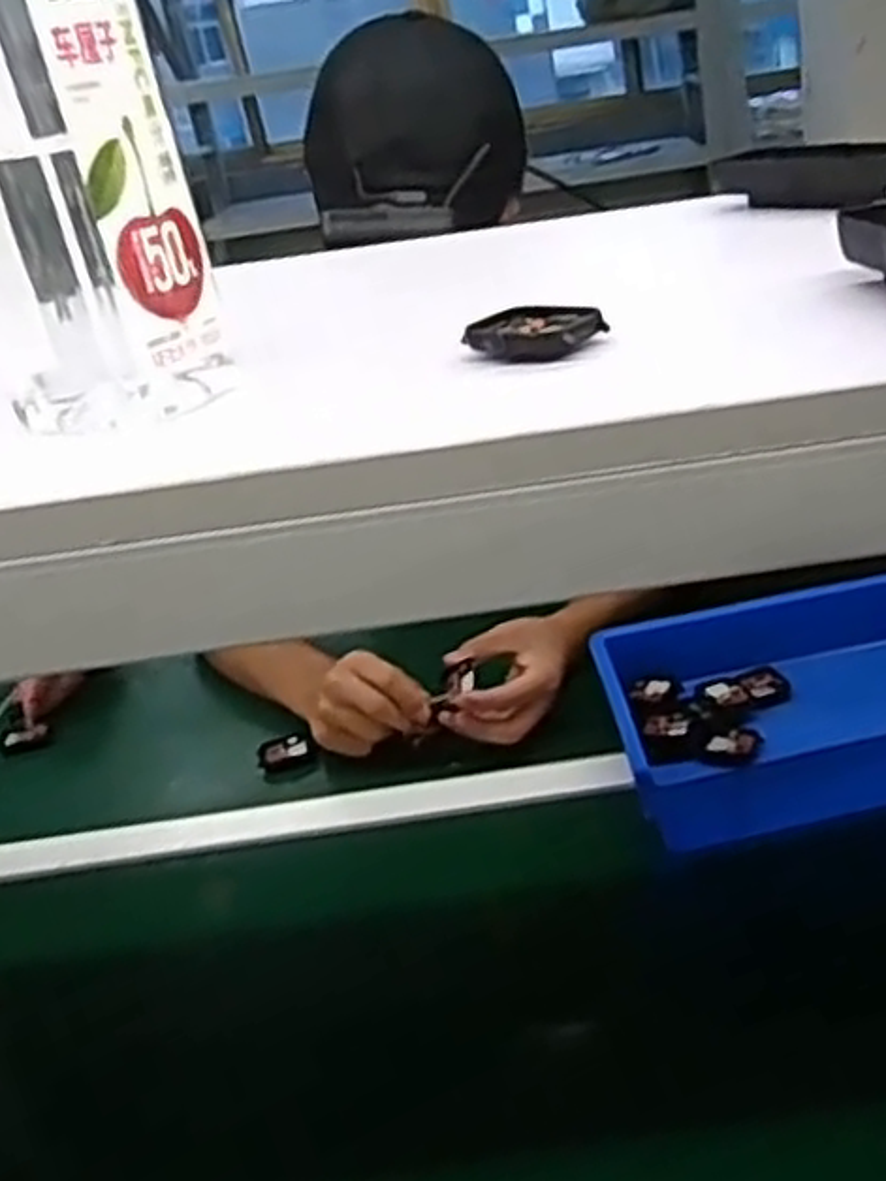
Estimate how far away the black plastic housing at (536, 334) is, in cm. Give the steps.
Edges: (463, 331), (607, 331)
True size ~ 5.2 cm
Size in the image = 607 - 463 = 144 px
Focal length ~ 1160 px
Depth = focal length * true size / size in the image = 1160 * 5.2 / 144 = 41.9 cm
